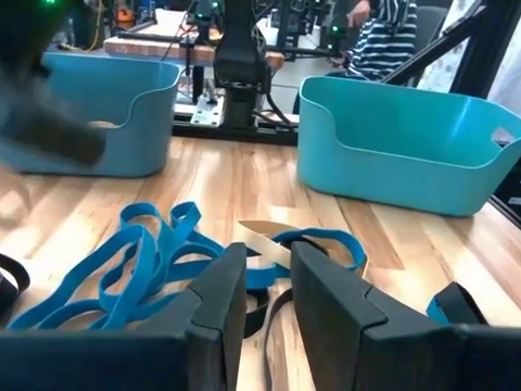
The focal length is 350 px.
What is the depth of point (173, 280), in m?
0.306
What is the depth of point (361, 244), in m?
0.381
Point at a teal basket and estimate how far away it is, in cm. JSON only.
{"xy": [413, 148], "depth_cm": 56.8}
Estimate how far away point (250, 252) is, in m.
0.334
